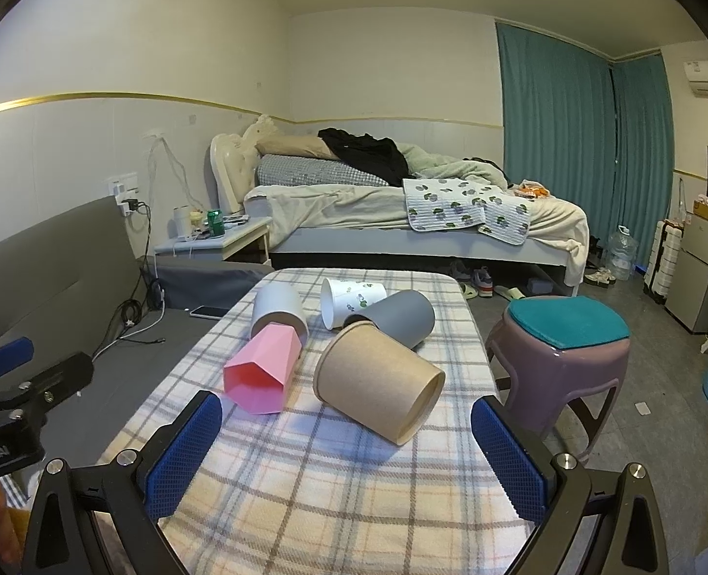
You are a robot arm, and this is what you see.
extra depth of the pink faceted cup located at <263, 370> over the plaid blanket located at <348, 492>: 3.1 inches.
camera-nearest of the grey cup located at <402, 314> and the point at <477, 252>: The grey cup located at <402, 314>.
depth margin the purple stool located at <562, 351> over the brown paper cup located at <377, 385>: 7.8 inches.
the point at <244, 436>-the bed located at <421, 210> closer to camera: The point at <244, 436>.
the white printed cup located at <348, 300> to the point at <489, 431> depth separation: 12.2 inches.
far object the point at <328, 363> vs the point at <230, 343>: The point at <230, 343>.
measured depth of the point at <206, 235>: 45.1 inches.
